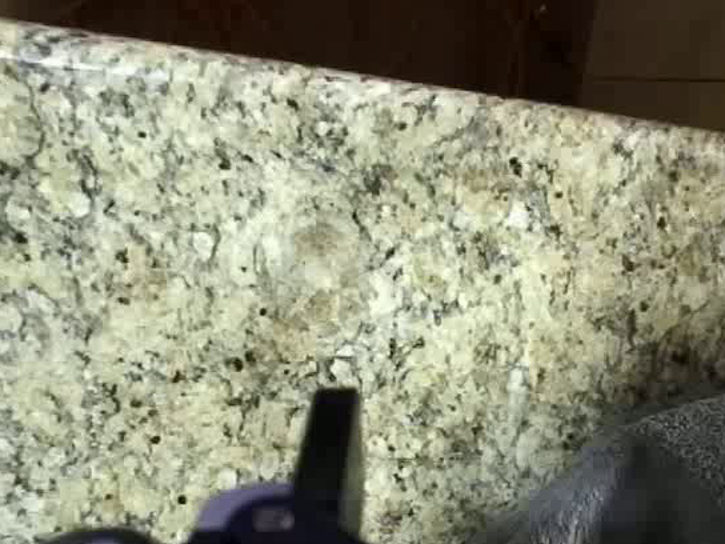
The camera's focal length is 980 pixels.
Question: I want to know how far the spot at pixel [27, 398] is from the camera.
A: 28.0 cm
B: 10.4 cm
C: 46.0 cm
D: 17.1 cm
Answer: C

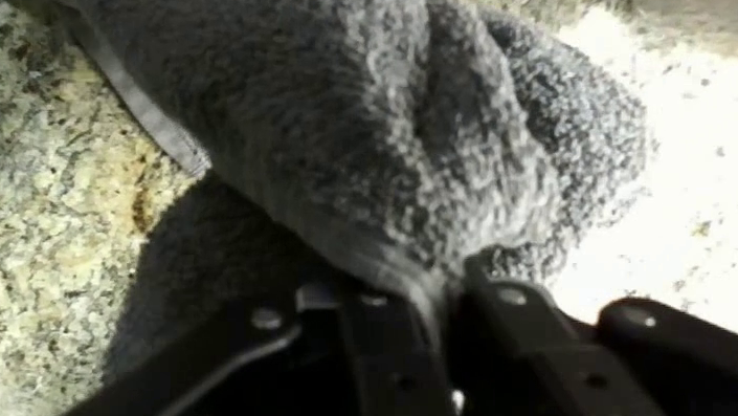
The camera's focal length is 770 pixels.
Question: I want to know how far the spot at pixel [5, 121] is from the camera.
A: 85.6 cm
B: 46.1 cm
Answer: B

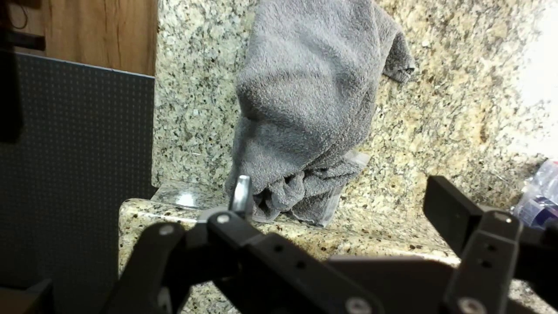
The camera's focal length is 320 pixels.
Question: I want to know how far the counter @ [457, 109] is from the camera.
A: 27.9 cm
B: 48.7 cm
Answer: B

